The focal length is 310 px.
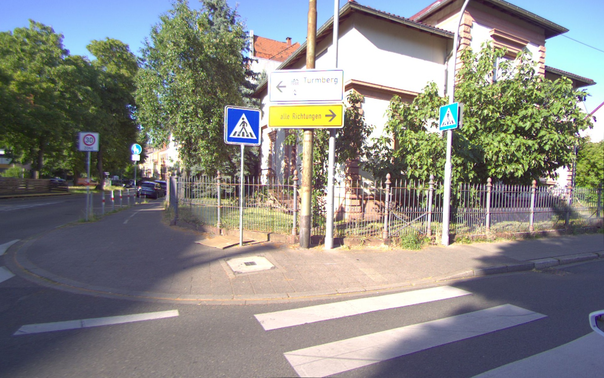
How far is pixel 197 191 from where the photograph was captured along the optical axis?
2071 centimetres

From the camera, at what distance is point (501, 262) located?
6.46 metres

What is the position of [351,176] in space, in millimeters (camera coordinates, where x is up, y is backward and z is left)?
(529, -11368, -1726)

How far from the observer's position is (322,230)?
8132mm

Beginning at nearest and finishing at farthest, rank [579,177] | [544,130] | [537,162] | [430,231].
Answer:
1. [430,231]
2. [537,162]
3. [544,130]
4. [579,177]

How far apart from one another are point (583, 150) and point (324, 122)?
21871 mm

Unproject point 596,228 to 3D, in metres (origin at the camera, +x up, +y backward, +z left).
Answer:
(-1.29, -11.21, -10.57)

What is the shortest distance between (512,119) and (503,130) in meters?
0.74

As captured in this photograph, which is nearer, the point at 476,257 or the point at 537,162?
the point at 476,257

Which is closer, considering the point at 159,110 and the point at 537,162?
the point at 537,162

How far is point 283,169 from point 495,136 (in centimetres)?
1049

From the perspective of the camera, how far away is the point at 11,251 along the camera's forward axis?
648cm

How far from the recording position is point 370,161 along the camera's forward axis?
1058 centimetres

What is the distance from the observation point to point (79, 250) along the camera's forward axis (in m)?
6.56

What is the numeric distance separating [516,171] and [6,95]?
27.4 meters

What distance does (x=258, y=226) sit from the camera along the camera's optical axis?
7.56 meters

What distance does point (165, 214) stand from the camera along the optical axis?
39.2ft

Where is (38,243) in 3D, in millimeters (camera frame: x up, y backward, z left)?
(-1179, -7336, 6302)

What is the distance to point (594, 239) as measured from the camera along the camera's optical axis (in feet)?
31.1

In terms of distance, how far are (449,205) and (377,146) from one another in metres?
3.48

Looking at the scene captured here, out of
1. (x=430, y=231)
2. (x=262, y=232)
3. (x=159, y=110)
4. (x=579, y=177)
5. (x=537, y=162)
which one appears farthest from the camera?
(x=579, y=177)

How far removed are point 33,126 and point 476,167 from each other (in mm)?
27145
